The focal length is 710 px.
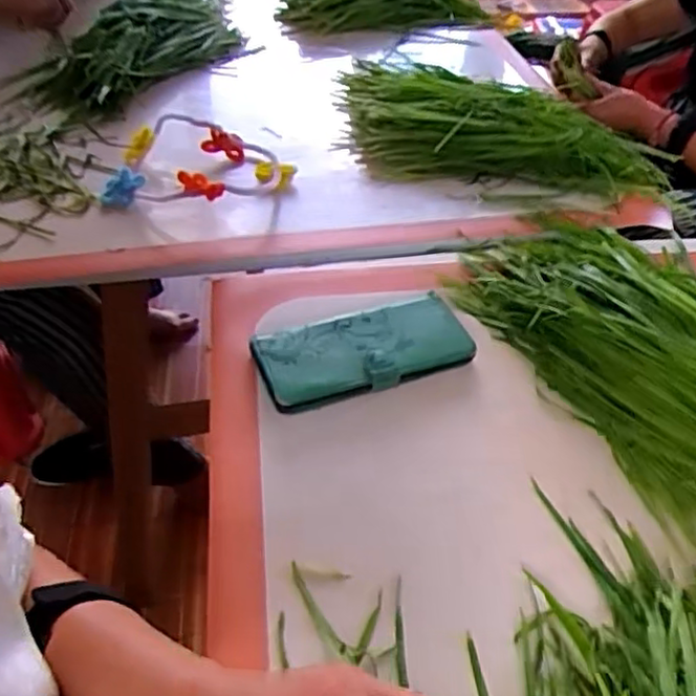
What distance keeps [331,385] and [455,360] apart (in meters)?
0.100

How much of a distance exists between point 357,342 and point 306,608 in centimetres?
20.7

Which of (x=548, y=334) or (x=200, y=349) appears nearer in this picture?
(x=548, y=334)

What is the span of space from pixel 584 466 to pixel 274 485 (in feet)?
0.695

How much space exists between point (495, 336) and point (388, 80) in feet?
1.267

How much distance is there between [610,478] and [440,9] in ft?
2.703

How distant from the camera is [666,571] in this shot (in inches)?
16.89

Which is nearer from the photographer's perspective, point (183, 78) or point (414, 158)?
point (414, 158)

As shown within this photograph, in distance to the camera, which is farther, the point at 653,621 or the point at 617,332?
the point at 617,332

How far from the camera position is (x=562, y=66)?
1.041 meters

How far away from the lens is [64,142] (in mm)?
766

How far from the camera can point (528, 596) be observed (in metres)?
0.422

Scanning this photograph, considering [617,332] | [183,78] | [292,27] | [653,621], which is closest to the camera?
[653,621]

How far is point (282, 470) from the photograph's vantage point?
0.485 metres

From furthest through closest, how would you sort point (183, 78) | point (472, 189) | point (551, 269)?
point (183, 78) > point (472, 189) > point (551, 269)

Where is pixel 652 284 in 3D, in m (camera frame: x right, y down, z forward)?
(0.236, -0.049, 0.553)

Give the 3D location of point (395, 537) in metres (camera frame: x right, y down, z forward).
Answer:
(0.030, 0.120, 0.451)

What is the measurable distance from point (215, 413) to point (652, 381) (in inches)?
12.15

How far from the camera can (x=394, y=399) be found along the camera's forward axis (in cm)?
53.2

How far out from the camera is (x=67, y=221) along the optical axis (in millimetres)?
665

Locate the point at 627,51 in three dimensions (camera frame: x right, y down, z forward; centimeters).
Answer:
(49.4, -52.4, 126.4)

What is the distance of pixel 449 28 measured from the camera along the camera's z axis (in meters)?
1.037

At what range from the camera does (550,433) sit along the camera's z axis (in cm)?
51.3
